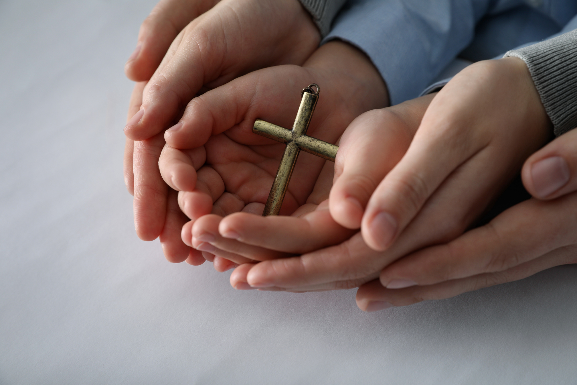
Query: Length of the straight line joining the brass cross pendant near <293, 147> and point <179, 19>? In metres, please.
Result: About 0.135 m, straight-line.
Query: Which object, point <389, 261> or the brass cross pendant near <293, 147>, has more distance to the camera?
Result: The brass cross pendant near <293, 147>.
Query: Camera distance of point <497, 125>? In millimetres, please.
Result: About 224 mm.
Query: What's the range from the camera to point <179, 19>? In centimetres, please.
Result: 34.6 cm or so.
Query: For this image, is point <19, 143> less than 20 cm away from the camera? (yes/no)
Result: No.
